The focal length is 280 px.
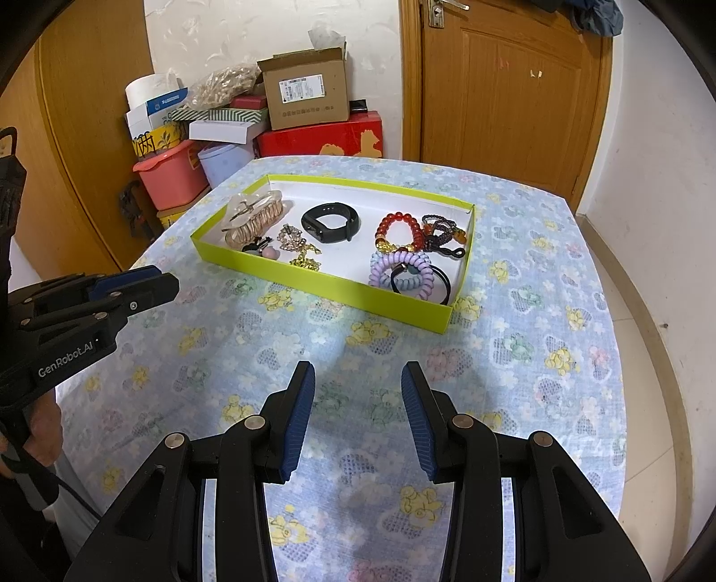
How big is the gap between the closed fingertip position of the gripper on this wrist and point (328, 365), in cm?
6.7

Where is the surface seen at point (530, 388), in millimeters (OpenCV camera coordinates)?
(127, 64, 164)

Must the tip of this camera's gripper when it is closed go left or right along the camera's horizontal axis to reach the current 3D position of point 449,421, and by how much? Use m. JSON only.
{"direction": "right", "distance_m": 0.028}

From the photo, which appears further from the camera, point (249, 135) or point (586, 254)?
point (249, 135)

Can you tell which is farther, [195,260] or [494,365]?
[195,260]

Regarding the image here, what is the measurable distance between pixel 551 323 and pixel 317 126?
0.801 meters

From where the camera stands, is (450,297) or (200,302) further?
(200,302)

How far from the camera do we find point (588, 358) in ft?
0.558

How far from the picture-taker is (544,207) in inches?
12.40

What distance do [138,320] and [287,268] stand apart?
0.186 metres

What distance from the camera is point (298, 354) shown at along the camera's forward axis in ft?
0.654

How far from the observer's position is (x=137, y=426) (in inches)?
6.19

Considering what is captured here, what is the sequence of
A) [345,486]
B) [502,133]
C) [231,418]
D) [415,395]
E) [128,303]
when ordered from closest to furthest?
[415,395]
[128,303]
[345,486]
[231,418]
[502,133]

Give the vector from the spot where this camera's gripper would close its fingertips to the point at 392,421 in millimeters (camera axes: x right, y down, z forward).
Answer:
(22, 40, 34)

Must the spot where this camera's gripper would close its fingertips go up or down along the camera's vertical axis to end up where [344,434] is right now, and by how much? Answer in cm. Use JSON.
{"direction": "down", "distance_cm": 4.8}

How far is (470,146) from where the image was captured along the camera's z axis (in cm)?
85.3

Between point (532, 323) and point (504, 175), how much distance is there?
3.325 feet

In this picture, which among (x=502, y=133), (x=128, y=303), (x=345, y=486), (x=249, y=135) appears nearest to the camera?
(x=128, y=303)

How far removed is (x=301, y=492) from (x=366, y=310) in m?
0.143

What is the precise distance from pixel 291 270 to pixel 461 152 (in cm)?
95.8

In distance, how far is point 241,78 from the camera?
1.746ft

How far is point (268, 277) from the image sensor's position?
24.5cm

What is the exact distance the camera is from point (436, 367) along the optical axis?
0.601ft

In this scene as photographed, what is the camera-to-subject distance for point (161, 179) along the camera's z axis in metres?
0.666

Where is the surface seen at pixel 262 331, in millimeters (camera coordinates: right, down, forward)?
(-77, 25, 215)

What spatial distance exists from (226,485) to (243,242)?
265 millimetres

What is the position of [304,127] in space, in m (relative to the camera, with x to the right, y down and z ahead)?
(-0.157, -0.526, 0.710)
